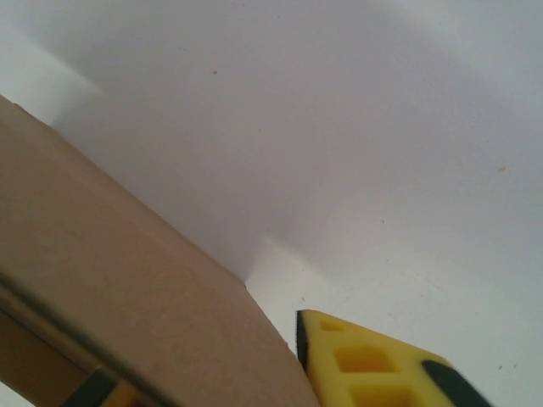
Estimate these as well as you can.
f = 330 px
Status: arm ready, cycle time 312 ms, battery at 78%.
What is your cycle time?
312 ms
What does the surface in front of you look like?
It's a plain, whitish surface with a few small specks on it and some soft shadows.
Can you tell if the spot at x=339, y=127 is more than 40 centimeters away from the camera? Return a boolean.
False
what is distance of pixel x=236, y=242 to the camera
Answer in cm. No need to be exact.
21
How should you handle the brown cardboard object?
I should grip it gently by an edge, since squeezing cardboard too hard could crush or crease it.
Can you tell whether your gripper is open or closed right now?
No, too little of my gripper is in view to tell whether it's open or closed.
